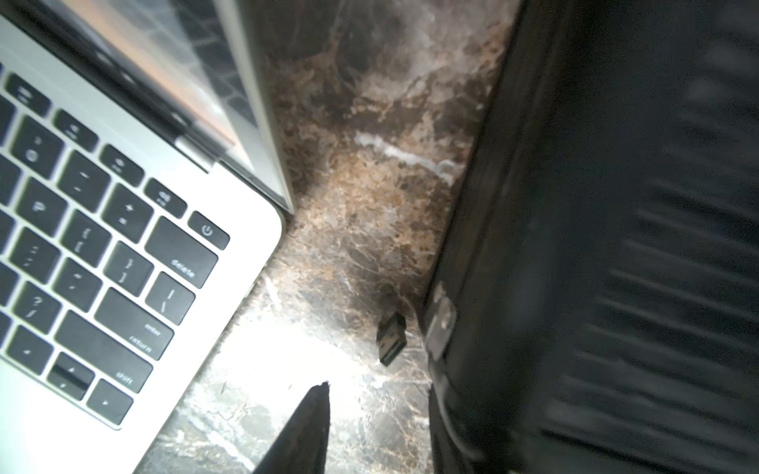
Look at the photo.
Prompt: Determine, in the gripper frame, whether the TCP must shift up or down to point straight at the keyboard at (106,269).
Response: up

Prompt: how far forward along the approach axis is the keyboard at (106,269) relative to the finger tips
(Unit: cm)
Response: 2.7 cm

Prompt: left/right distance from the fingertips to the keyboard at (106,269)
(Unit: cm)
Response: 10.8 cm to the left

